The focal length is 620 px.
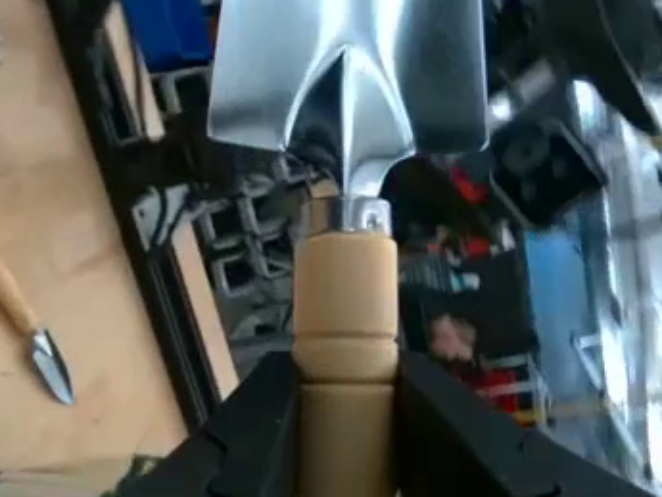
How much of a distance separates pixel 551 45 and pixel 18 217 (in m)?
0.402

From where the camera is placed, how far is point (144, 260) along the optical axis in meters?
0.645

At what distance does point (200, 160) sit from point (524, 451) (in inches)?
21.99

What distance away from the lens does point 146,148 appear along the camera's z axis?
615 mm

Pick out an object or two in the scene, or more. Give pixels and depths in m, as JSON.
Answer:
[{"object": "wooden-handled trowel", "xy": [346, 150], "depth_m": 0.103}, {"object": "shiny blade", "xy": [354, 37], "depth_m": 0.104}]

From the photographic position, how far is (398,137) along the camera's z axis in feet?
0.348

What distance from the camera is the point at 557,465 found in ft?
0.219

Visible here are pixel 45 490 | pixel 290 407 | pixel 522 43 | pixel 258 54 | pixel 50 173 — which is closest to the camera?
pixel 290 407

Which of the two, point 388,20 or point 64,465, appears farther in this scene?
point 64,465

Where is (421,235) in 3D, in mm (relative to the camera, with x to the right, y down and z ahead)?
(44, -6, 317)

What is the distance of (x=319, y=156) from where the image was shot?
0.341 feet

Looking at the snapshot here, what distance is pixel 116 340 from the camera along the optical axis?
1.933 feet

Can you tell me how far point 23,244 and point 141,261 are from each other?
171 millimetres

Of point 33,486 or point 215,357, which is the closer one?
point 33,486

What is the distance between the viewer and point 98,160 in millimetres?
620

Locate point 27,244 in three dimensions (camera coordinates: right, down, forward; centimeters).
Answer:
(-24.6, -0.3, 48.3)

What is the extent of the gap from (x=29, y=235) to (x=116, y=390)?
0.173 metres

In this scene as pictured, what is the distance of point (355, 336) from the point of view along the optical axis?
96 mm
